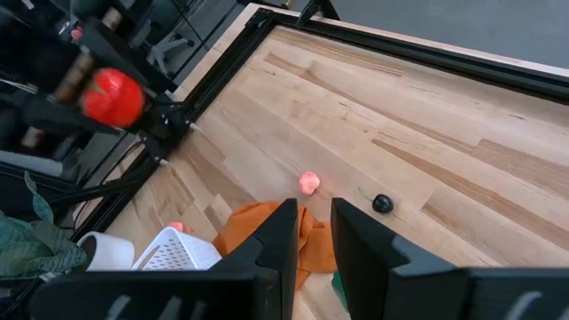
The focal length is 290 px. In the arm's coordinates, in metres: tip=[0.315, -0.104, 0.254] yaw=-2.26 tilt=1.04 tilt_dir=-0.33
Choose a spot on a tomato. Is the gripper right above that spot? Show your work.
Tomato: at (113, 94)
Spot straight below the gripper: (432, 296)
Gap right in the image ≈ -0.200 m
Gap up in the image ≈ 0.156 m
Image right, in the arm's axes = (cos(yaw), sin(yaw)) = (cos(-2.26), sin(-2.26)) = (-0.636, -0.772)
Image up, in the arm's axes = (-sin(yaw), cos(yaw)) = (0.772, -0.636)
Move = gap right × image right + gap up × image up = -0.200 × (-0.636, -0.772) + 0.156 × (0.772, -0.636) = (0.248, 0.055) m
New position = tip + move = (0.315, -0.104) + (0.248, 0.055) = (0.563, -0.049) m
Distance to move = √(0.248² + 0.055²) = 0.254 m
Lined up (within 0.02 m)? 0.254 ≥ 0.02, so no
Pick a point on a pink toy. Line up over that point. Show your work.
Pink toy: at (308, 180)
Spot straight below the gripper: (432, 296)
Gap right in the image ≈ -0.124 m
Gap up in the image ≈ 0.160 m
Image right, in the arm's axes = (cos(yaw), sin(yaw)) = (cos(-2.26), sin(-2.26)) = (-0.636, -0.772)
Image up, in the arm's axes = (-sin(yaw), cos(yaw)) = (0.772, -0.636)
Move = gap right × image right + gap up × image up = -0.124 × (-0.636, -0.772) + 0.160 × (0.772, -0.636) = (0.202, -0.006) m
New position = tip + move = (0.315, -0.104) + (0.202, -0.006) = (0.517, -0.110) m
Distance to move = √(0.202² + (-0.006)²) = 0.202 m
Already lined up (within 0.02 m)? 0.202 ≥ 0.02, so no
